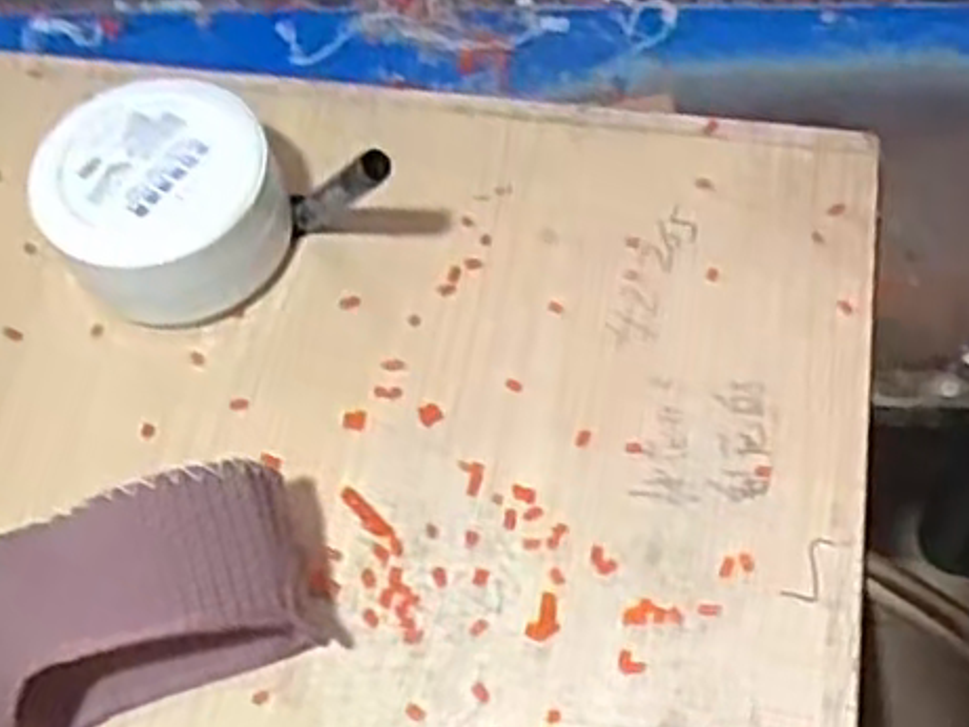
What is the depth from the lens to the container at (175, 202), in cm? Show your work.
Edges: (27, 204), (291, 204)
Actual size across the view ≈ 12.0 cm
Size in pixels = 291 - 27 = 264 px
Focal length ≈ 1230 px
Depth = focal length · actual size / size in pixels = 1230 · 12.0 / 264 = 55.9 cm
